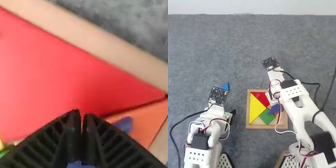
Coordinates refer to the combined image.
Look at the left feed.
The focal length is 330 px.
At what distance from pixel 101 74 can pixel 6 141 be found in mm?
48

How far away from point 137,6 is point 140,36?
0.040 feet

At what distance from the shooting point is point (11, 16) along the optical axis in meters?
0.122

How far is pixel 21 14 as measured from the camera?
0.122 meters

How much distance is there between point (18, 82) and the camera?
0.129 meters

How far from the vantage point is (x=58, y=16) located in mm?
122

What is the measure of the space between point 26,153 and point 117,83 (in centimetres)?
4.5

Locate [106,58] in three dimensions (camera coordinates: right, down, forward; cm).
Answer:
(0.9, -1.0, 12.6)

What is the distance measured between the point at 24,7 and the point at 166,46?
0.194ft

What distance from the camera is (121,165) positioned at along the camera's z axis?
97 mm

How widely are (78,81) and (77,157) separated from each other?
29mm

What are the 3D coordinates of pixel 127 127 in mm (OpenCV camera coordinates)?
(17, 17, 131)

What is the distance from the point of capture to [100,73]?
0.417 feet

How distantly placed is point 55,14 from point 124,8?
2.8 centimetres

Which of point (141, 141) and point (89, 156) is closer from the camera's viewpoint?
point (89, 156)

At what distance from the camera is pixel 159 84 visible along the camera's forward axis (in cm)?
12.9

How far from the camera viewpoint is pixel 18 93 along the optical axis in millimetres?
130

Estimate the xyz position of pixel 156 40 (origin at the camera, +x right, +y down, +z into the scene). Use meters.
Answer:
(0.030, -0.018, 0.133)

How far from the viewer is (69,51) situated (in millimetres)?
125
